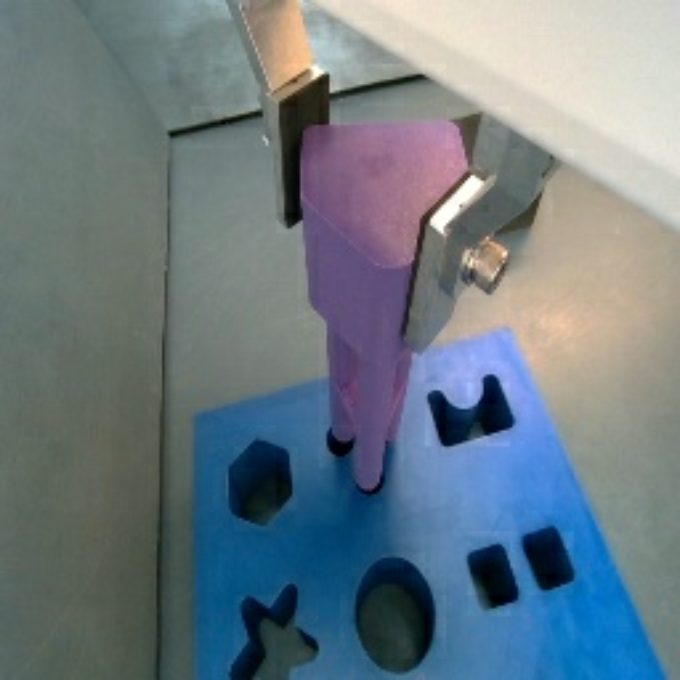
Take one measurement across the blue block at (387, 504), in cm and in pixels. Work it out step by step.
Real size ≈ 23.6 cm
Edge pixels: (195, 504), (588, 504)
Apparent size = 588 - 195 = 393 px
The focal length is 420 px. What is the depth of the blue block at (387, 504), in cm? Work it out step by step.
Depth = focal length * real size / apparent size = 420 * 23.6 / 393 = 25.2 cm
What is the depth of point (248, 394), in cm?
34.9
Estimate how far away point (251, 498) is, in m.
0.301
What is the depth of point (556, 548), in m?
0.240
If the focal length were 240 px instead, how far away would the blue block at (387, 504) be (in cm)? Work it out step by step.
Depth = focal length * real size / apparent size = 240 * 23.6 / 393 = 14.4 cm
